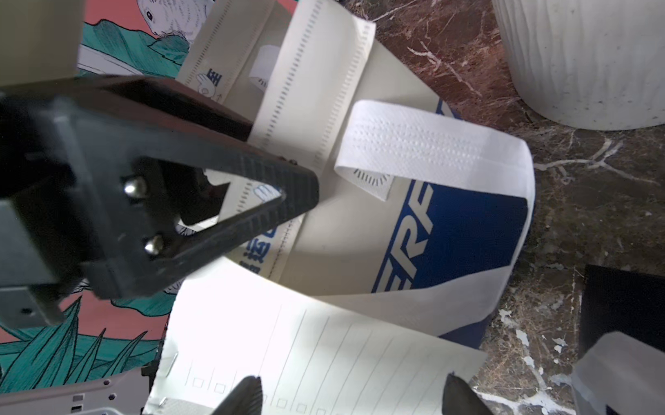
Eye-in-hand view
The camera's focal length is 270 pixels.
* **depth at pixel <353, 129>:** 0.11m.
* **depth to pixel <559, 63>:** 0.22m.
* **pixel <265, 33> z-depth:** 0.24m.
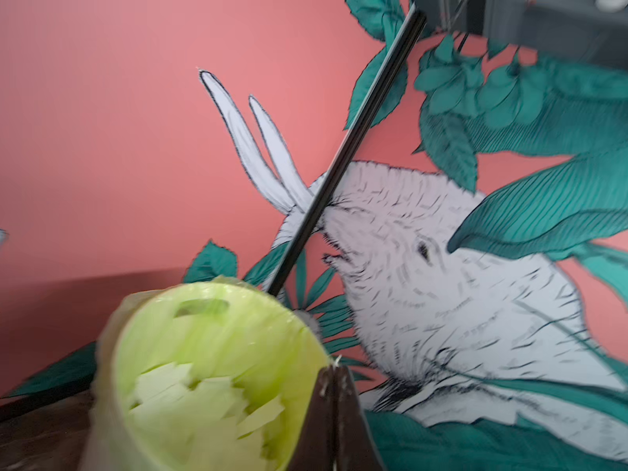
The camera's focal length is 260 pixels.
* **depth at pixel <189, 311>:** 0.40m.
* **depth to pixel <411, 205>:** 0.67m.
* **pixel <352, 23> z-depth:** 0.56m.
